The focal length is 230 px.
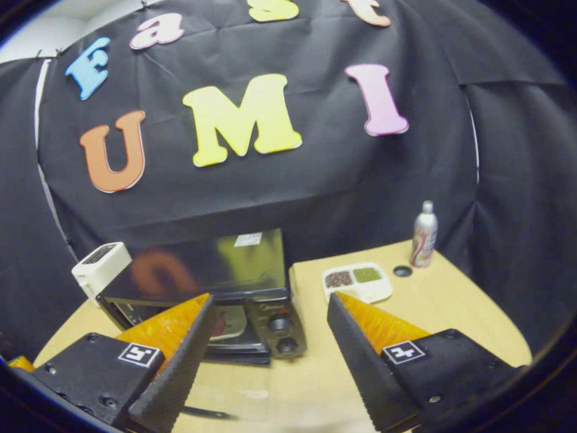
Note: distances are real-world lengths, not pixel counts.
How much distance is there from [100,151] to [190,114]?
0.408m

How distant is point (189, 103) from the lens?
23.33 inches

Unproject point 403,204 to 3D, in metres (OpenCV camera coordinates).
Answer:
(0.406, -0.044, 0.712)

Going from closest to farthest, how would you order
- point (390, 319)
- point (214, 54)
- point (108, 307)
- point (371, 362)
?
1. point (371, 362)
2. point (390, 319)
3. point (108, 307)
4. point (214, 54)

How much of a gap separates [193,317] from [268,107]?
67.4 cm

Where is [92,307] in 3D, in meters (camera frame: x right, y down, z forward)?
(-0.683, 0.381, 0.497)

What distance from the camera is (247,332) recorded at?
1.265ft

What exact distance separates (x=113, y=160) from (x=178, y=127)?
30.4 centimetres

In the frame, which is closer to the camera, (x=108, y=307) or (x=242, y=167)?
(x=108, y=307)

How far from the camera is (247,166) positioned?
671 mm

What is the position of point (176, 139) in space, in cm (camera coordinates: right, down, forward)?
(-36.0, -28.5, 62.0)

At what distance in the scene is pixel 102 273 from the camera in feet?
1.717

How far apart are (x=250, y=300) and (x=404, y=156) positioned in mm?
683

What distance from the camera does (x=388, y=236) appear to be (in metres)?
0.752

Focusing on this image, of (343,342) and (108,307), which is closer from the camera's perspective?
(343,342)

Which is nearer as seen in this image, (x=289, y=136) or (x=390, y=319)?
(x=390, y=319)

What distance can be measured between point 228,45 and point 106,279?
998 mm

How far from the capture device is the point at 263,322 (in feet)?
0.901

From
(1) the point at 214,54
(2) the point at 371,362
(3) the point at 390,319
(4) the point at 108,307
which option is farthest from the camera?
(1) the point at 214,54

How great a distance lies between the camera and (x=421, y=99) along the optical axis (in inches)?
22.89

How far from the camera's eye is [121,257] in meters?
0.611

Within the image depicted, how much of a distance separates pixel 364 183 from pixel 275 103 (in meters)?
0.402

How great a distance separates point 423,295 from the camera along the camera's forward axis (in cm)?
41.8
